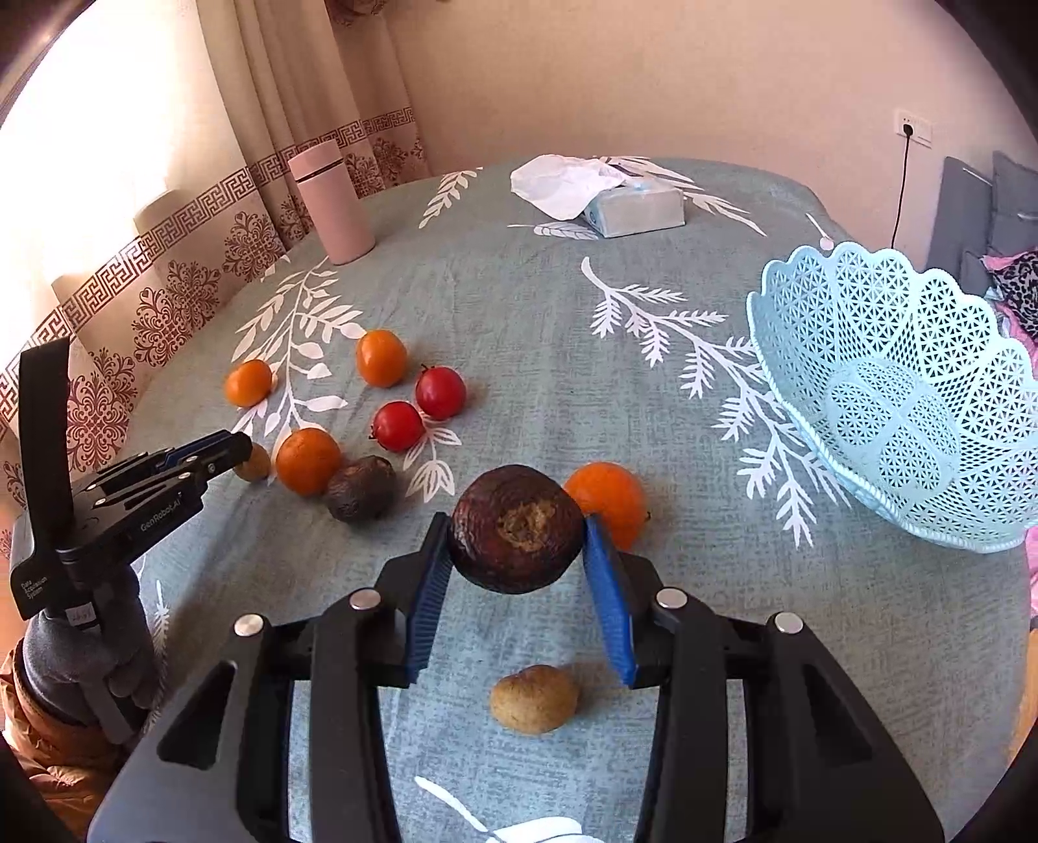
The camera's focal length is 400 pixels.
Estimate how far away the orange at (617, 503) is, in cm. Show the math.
Real size ≈ 3.3 cm
Endpoints: (582, 467), (642, 528)
Apparent size = √((642 − 582)² + (528 − 467)²) = 86 px
Distance = focal length × real size / apparent size = 400 × 3.3 / 86 = 15.3 cm
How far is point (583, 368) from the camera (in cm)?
23.8
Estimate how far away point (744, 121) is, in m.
0.708
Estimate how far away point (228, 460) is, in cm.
19.3
